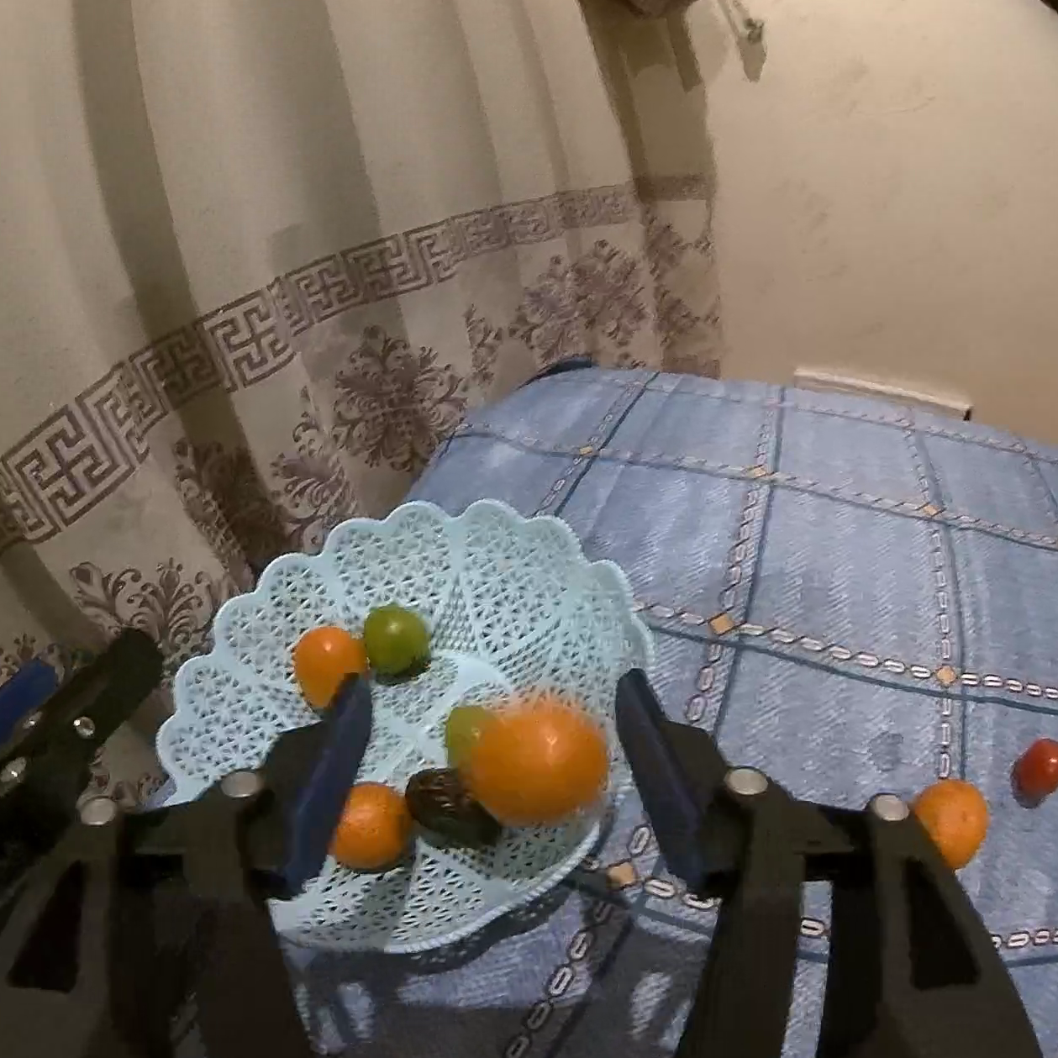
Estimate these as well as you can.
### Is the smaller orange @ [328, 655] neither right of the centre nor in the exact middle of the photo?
yes

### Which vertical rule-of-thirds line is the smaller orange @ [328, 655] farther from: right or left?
right

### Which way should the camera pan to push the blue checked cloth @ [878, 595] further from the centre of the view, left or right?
left

